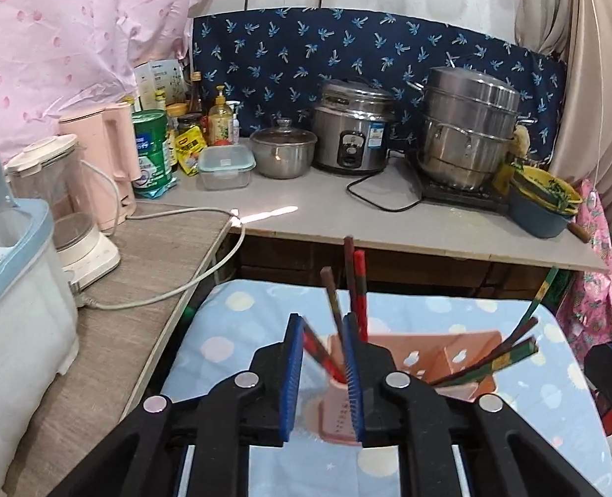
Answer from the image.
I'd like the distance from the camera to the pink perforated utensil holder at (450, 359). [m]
About 0.298m from the camera.
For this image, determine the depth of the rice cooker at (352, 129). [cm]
77.7cm or so.
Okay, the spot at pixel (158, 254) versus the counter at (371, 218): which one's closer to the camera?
the spot at pixel (158, 254)
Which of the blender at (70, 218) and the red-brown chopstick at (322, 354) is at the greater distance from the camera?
the blender
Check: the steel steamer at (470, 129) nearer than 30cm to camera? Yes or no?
no
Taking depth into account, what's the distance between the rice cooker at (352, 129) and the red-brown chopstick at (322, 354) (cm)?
Just about 70.7cm.
